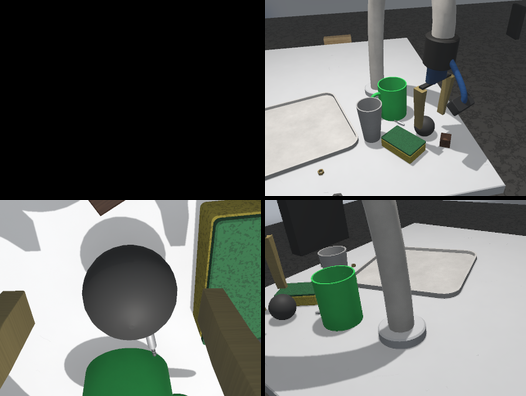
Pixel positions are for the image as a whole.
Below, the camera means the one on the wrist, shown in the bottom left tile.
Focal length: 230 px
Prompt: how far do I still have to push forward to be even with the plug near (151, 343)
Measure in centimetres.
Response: 5.1 centimetres

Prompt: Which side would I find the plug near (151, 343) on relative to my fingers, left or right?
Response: Right

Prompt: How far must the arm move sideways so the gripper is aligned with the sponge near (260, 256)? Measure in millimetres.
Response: 80 millimetres right

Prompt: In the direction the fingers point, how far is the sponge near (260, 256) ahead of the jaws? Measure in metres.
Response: 0.024 metres

